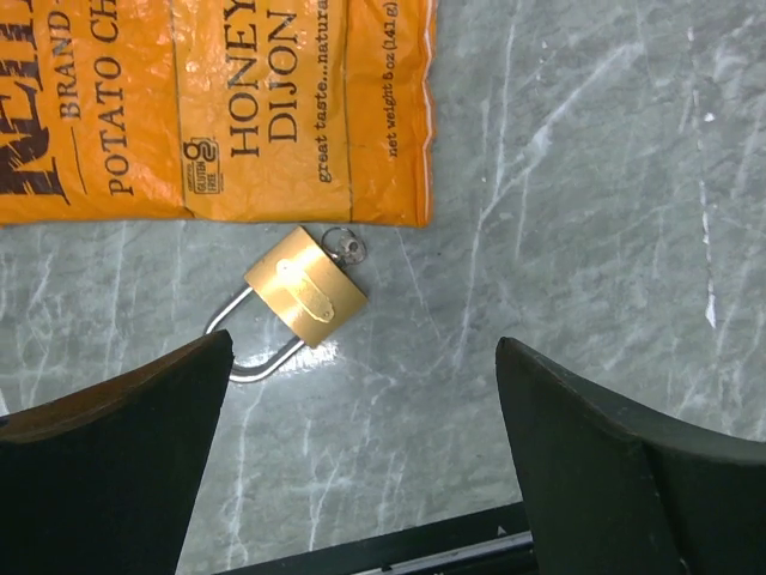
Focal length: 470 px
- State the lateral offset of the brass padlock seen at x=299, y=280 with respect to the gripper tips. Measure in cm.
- left 4.8 centimeters
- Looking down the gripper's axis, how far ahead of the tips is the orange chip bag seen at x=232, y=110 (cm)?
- 17.1 centimeters
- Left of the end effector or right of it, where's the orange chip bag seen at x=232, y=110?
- left
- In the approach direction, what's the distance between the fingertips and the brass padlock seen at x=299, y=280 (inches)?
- 4.5 inches
